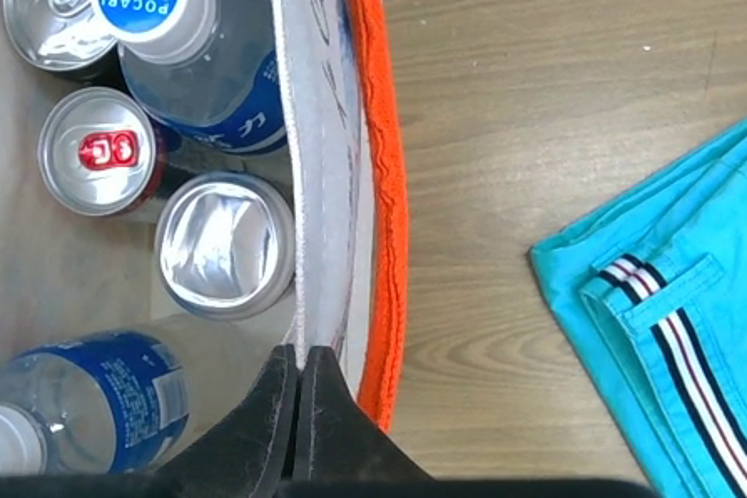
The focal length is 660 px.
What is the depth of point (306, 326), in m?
0.134
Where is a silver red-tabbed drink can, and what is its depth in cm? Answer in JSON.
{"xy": [102, 156], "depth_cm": 26.3}
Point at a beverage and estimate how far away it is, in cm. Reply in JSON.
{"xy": [224, 231], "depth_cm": 23.7}
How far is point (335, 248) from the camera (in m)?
0.149
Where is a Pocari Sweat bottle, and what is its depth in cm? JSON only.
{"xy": [188, 15], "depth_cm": 18.1}
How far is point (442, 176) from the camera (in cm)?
37.2
